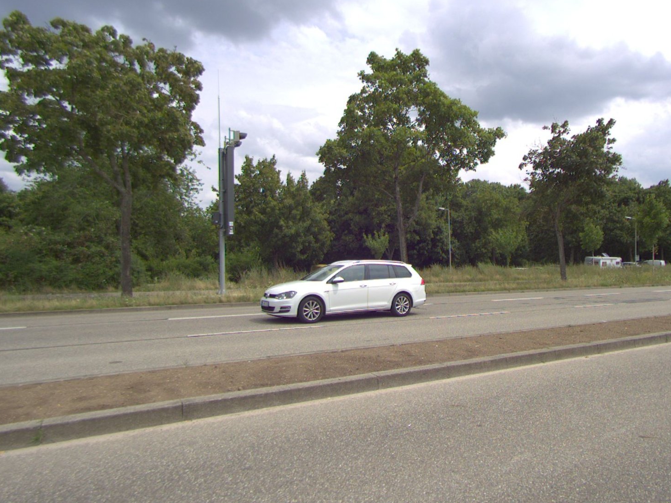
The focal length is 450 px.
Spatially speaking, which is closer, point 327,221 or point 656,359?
point 656,359

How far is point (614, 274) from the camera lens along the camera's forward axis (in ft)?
97.4

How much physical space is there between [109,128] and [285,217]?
23.9 m

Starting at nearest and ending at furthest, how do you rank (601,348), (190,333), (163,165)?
(601,348) → (190,333) → (163,165)

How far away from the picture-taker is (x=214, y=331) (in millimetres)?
9122

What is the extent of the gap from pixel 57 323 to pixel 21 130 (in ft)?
26.1

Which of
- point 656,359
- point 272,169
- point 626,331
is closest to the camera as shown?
point 656,359

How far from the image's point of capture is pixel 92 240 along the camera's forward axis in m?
22.1

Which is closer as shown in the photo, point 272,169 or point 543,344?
point 543,344

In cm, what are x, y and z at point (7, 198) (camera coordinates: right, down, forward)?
(-2523, -391, 3693)

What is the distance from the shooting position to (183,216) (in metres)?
24.8

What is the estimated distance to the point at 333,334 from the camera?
8.45m

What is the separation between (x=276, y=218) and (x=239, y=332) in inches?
1134

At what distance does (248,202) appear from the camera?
124ft

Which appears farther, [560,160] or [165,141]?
[560,160]

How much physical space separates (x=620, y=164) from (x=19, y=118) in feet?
90.1

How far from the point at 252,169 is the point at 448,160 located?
21.2 meters

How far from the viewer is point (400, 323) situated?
9843 millimetres

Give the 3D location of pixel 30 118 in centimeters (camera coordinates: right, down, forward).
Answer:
(-1009, -424, 1584)

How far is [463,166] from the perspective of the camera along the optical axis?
22487mm

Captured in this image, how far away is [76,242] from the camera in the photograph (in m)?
21.8

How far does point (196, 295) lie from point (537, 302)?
38.4 feet

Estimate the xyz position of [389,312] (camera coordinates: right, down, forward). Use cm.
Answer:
(147, 158, 1218)
